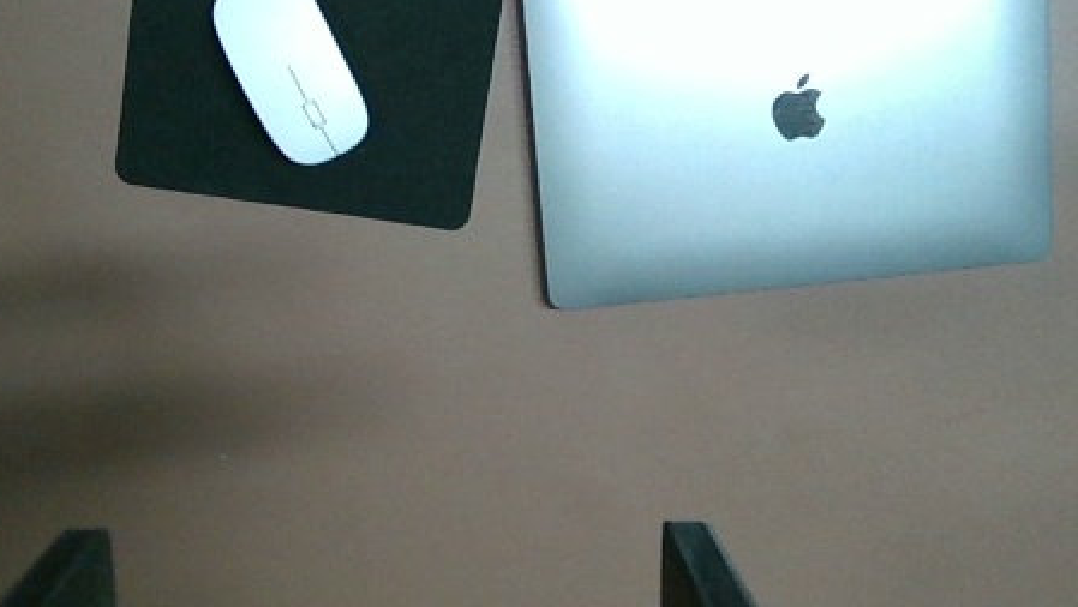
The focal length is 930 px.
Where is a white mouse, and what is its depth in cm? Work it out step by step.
Position in the image: (270, 27)
Edge pixels: (243, 89), (336, 43)
Span in the image = sqrt((336 - 243)^2 + (89 - 43)^2) = 104 px
Real span ≈ 5.6 cm
Depth = focal length * real span / span in the image = 930 * 5.6 / 104 = 50.1 cm
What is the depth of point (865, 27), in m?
0.530
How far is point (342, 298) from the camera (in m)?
0.547
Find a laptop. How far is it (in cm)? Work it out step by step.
Position in the image: (793, 101)
Edge pixels: (534, 128), (1048, 81)
Span in the image = sqrt((1048 - 534)^2 + (128 - 81)^2) = 516 px
Real span ≈ 30.2 cm
Depth = focal length * real span / span in the image = 930 * 30.2 / 516 = 54.4 cm
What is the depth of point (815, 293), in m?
0.554
